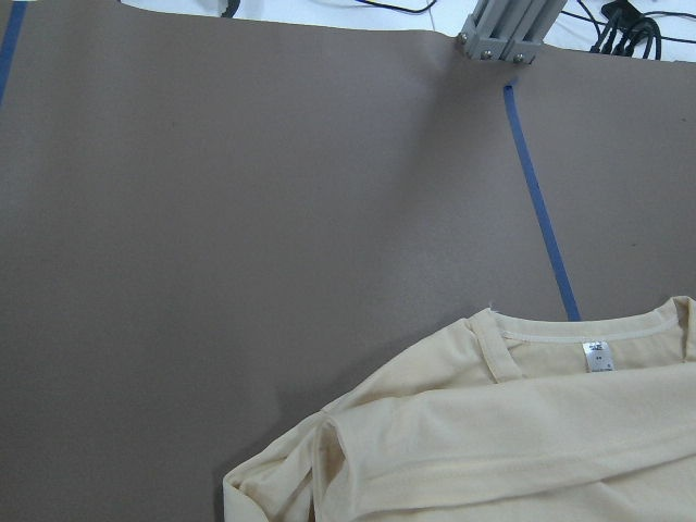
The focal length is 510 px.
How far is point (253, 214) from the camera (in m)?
0.347
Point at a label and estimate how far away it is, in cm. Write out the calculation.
Position in the image: (598, 352)
Edge pixels: (596, 342), (600, 371)
Size in pixels = √((600 - 596)² + (371 - 342)²) = 29 px
Physical size ≈ 2.0 cm
Distance from the camera = focal length × physical size / size in pixels = 510 × 2.0 / 29 = 35.2 cm
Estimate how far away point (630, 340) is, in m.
0.357
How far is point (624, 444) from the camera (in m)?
0.320
